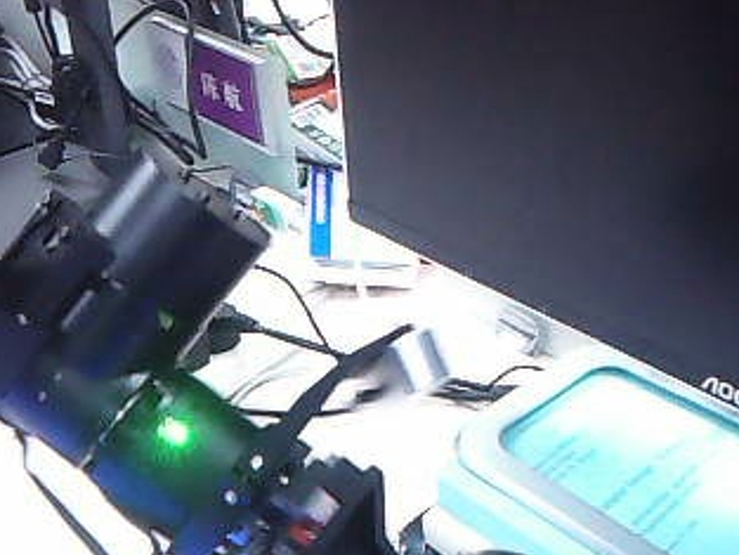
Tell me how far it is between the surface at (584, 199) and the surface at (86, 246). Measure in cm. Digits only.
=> 23.2
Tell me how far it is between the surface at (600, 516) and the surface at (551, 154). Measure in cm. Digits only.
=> 18.4
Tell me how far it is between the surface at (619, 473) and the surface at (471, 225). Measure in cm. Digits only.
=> 15.5
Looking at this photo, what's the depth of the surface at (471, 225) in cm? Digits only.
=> 57.0
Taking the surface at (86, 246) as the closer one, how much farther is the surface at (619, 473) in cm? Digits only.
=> 19.1
